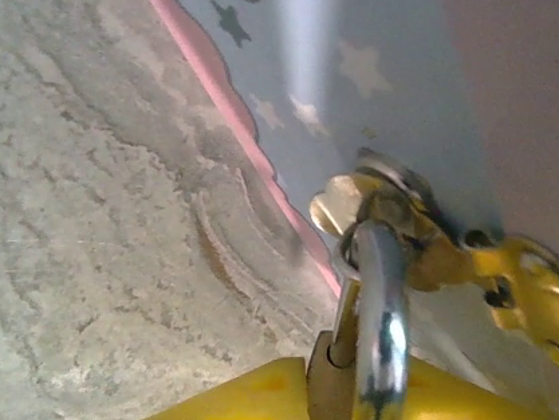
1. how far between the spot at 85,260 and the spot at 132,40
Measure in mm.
About 36 millimetres, straight-line.
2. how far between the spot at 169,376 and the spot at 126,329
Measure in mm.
About 16 millimetres, straight-line.
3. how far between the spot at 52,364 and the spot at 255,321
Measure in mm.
About 40 millimetres, straight-line.
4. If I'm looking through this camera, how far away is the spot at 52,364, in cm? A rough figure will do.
9 centimetres.
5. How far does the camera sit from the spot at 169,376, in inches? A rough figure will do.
4 inches, roughly.
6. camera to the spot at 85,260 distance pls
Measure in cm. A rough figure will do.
Depth: 9 centimetres.
